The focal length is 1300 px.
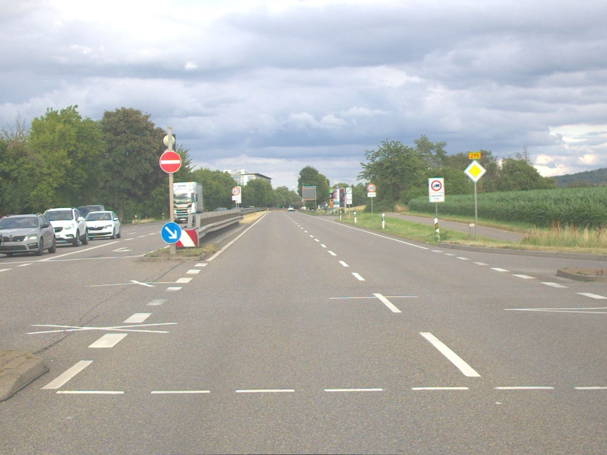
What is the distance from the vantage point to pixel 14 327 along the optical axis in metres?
16.5

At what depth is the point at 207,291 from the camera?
23.2 meters

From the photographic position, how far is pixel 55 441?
27.6 feet

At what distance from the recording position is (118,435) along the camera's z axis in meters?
8.72

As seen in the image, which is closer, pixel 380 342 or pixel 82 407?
pixel 82 407

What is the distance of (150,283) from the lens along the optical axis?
25480 millimetres

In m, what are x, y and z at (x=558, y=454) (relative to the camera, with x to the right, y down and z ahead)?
(1.56, 1.38, 7.96)

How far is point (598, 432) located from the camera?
8743 mm

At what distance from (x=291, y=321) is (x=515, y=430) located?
8406mm

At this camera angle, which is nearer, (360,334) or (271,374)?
(271,374)

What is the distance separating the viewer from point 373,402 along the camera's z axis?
10109mm

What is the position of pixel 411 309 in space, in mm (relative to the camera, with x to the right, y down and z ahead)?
(1588, 1206, 19127)

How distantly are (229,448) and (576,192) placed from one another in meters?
69.9

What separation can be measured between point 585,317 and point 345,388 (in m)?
7.94

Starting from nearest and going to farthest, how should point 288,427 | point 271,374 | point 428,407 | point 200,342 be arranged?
1. point 288,427
2. point 428,407
3. point 271,374
4. point 200,342

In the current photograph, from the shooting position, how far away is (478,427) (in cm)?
892

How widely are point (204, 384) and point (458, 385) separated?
7.09 feet

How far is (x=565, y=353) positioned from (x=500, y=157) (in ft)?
110

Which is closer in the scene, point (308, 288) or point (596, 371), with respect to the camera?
point (596, 371)

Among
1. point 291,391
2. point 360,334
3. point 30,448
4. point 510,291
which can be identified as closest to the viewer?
point 30,448

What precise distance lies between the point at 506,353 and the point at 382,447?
18.0 feet

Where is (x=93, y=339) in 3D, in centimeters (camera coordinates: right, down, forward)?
(-239, 128, 1483)

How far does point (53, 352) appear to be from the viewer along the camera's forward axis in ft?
44.4
